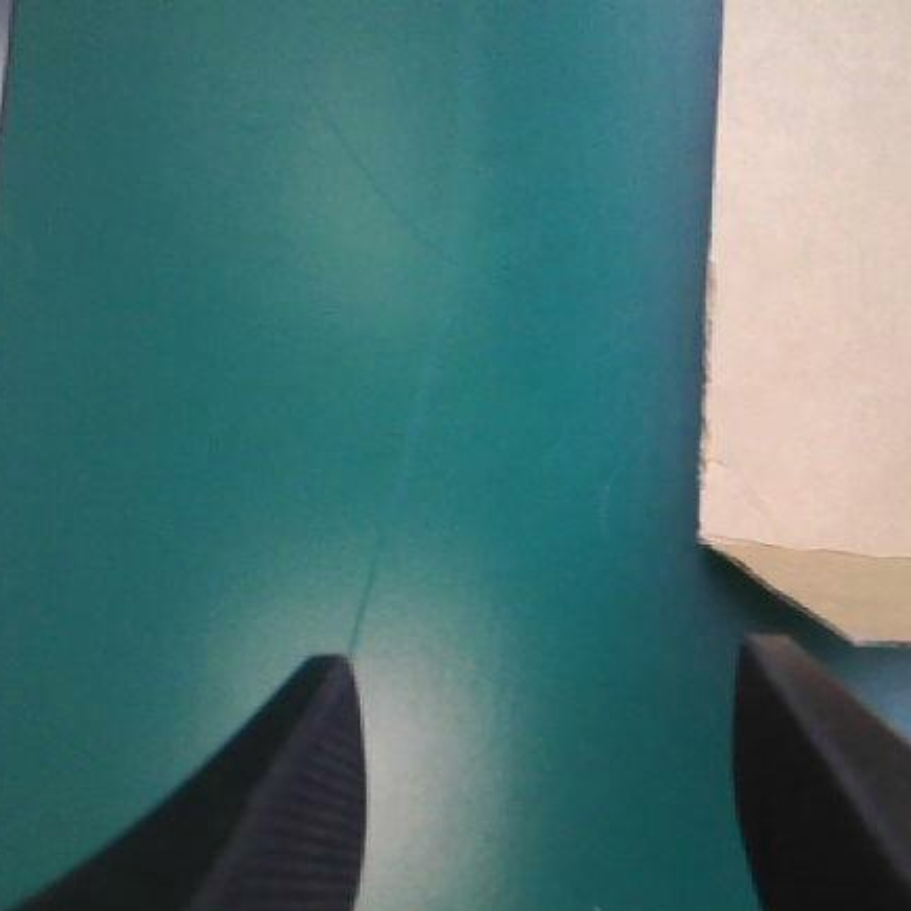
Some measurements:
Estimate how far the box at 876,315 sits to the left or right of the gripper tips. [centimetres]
10.8 right
